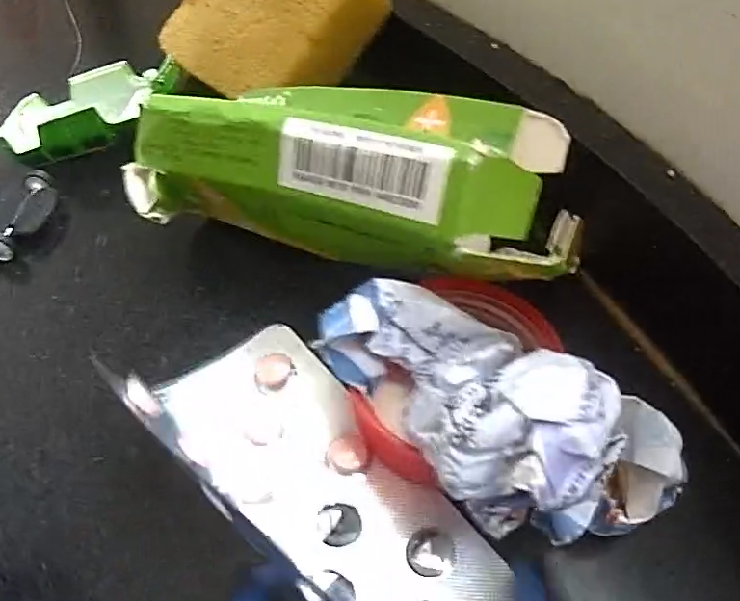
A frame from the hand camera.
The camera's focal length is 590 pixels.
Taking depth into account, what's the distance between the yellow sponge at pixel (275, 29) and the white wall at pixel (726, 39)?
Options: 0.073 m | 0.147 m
0.147 m
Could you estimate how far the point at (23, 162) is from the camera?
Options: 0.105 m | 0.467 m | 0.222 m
0.222 m
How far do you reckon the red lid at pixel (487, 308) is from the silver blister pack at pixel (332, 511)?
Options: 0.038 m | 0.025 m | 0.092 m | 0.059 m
0.059 m
